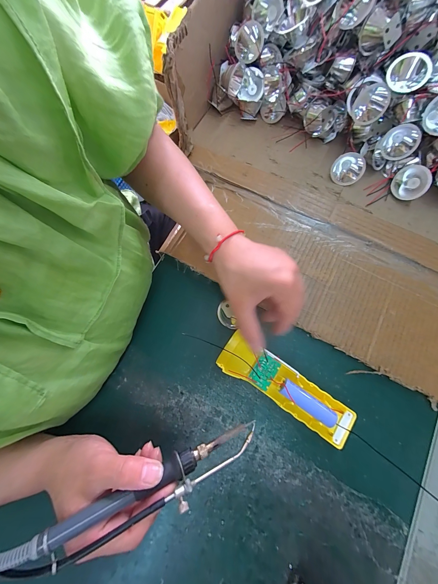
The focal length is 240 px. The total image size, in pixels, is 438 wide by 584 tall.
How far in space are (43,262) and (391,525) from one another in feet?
1.399

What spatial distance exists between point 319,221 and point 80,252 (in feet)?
0.992

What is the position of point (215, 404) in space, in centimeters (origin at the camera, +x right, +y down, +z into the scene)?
(-0.3, 13.3, 29.7)

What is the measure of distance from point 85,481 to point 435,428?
0.374m

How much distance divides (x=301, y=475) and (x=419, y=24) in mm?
549

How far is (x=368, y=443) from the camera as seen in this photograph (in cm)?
28.2

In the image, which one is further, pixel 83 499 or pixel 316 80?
pixel 316 80

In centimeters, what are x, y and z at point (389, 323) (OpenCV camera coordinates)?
(22.4, 3.8, 30.4)

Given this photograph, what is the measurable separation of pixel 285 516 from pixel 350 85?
0.551m

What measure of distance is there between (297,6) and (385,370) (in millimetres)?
476

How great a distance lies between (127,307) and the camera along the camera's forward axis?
268 millimetres

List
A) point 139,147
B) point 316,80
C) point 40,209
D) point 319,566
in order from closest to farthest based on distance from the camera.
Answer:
point 40,209, point 139,147, point 319,566, point 316,80

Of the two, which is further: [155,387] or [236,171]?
[236,171]

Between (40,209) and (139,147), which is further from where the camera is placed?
(139,147)

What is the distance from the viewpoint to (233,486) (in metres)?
0.278

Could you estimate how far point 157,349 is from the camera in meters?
0.317

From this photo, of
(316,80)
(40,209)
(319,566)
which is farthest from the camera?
(316,80)

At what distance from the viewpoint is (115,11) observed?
0.554 ft

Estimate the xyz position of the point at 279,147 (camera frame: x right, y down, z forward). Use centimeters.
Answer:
(9.7, -23.4, 35.6)

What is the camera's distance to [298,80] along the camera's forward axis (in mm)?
322

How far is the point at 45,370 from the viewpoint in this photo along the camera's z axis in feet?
0.724

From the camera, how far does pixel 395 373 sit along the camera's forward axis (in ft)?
0.952

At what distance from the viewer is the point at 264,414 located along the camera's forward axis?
29.3cm
